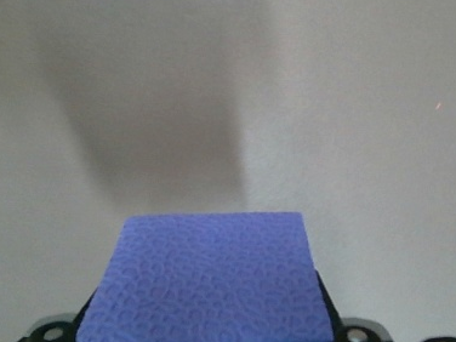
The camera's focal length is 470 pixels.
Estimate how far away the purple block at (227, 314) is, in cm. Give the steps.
Real size ≈ 5.9 cm
Edge pixels: (86, 314), (326, 314)
Size in the image = 326 - 86 = 240 px
Distance from the camera = focal length × real size / size in the image = 470 × 5.9 / 240 = 11.6 cm
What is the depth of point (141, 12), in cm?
20.6
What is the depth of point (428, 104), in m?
0.234
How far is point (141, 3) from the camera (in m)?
0.205
